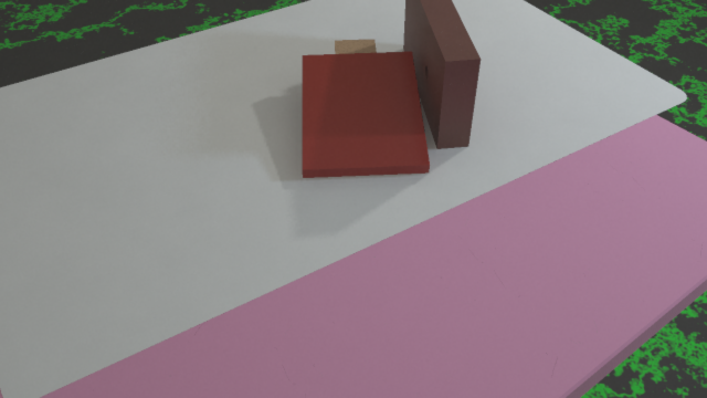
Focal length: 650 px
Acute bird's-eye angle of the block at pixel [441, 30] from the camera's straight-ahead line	6°
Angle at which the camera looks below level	43°
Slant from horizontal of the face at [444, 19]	0°
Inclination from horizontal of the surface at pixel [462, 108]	90°
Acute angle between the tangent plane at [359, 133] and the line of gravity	81°
